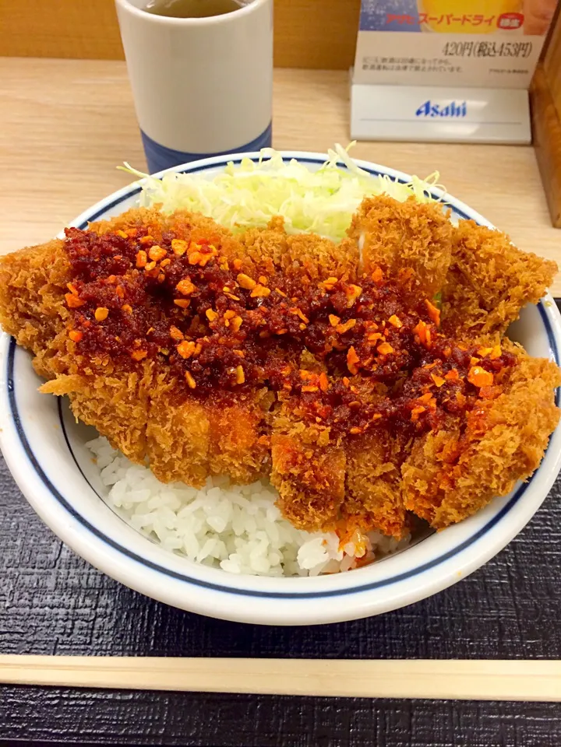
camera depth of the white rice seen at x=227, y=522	25.9 cm
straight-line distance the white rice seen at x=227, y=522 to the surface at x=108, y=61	29.5 cm
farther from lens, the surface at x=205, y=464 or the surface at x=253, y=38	the surface at x=253, y=38
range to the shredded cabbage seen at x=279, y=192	30.5 cm
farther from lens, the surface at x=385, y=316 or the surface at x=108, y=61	the surface at x=108, y=61
